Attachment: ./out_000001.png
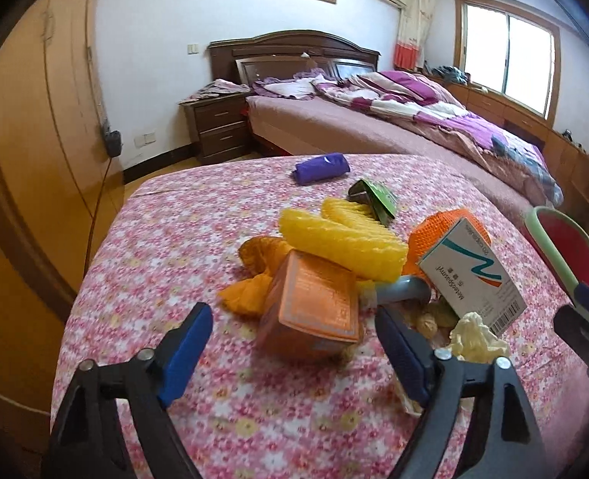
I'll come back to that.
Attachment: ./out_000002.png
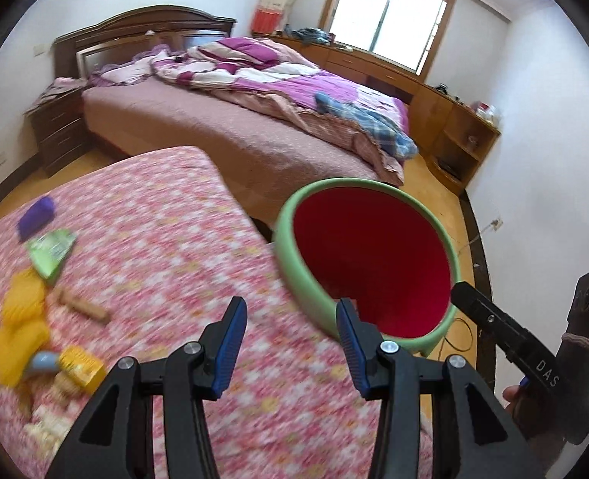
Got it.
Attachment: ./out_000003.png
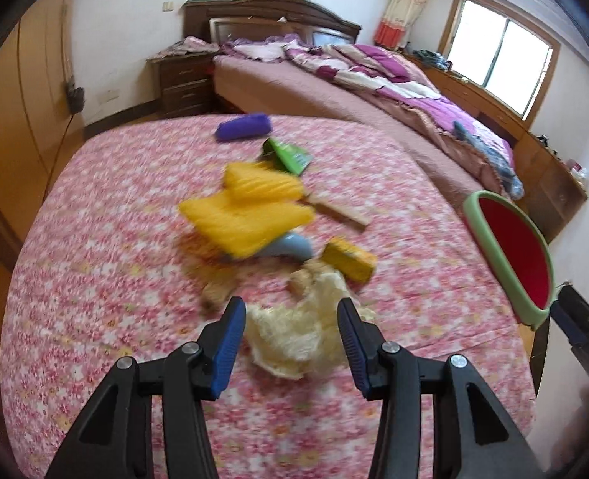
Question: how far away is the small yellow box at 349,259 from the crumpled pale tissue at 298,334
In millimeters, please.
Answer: 70

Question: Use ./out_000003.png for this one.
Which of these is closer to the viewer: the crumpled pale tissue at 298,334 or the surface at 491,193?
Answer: crumpled pale tissue at 298,334

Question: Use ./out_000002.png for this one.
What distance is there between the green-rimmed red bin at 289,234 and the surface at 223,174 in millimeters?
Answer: 602

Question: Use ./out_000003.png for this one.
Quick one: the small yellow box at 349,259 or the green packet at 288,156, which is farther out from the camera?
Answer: green packet

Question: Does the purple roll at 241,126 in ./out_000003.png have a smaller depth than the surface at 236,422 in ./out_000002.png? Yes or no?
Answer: No.

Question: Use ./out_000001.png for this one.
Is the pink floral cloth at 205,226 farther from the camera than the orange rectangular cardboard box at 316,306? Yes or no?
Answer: Yes.

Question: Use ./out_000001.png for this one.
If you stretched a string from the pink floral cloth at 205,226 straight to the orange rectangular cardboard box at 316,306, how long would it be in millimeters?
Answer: 172

